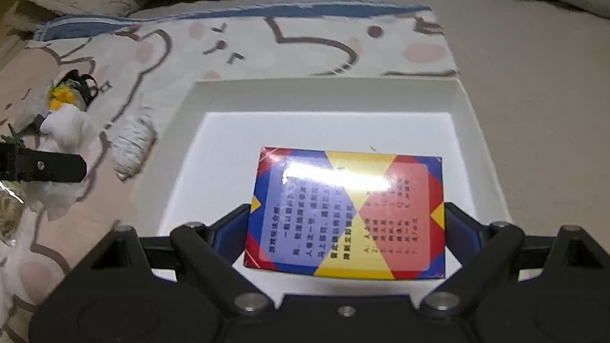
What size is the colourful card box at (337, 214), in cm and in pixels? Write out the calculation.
Physical size ≈ 7.7 cm
Edges: (250, 209), (445, 221)
Size in pixels = sqrt((445 - 250)^2 + (221 - 209)^2) = 195 px
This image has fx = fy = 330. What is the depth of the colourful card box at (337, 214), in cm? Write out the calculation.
Distance = focal length * physical size / size in pixels = 330 * 7.7 / 195 = 13.0 cm
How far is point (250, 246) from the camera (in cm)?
11.4
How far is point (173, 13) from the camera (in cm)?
64.1
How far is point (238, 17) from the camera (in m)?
0.514
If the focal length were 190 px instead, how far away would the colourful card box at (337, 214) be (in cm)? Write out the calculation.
Distance = focal length * physical size / size in pixels = 190 * 7.7 / 195 = 7.5 cm
